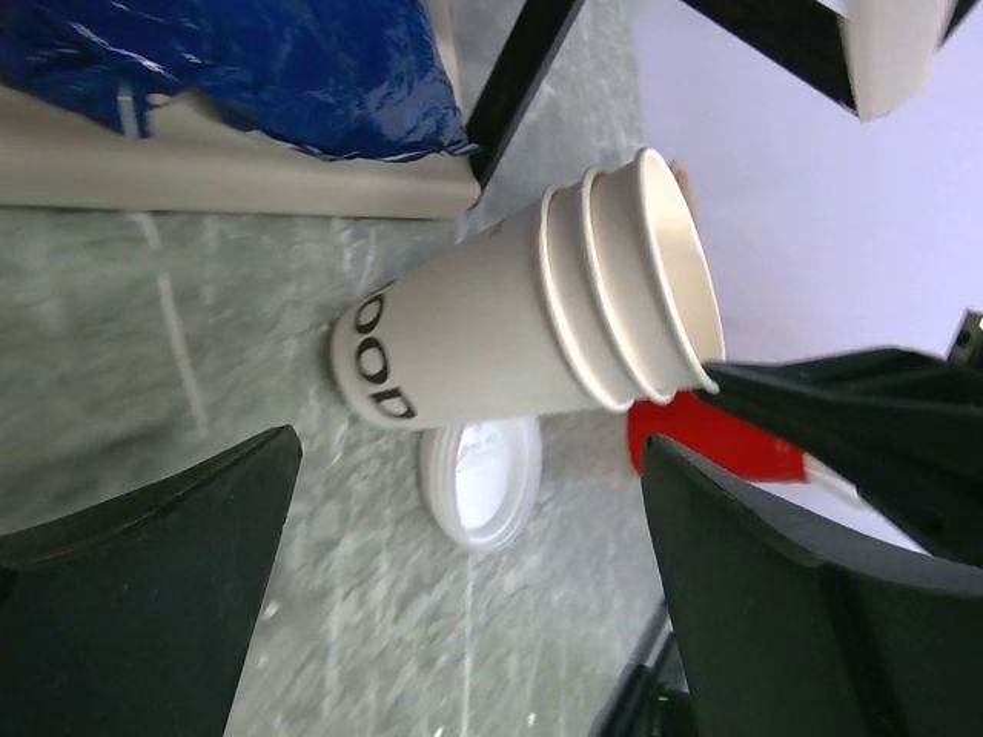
If we only count the gripper's forward direction, how far is the white lid from the fingertips? (in cm) Number only.
9.6
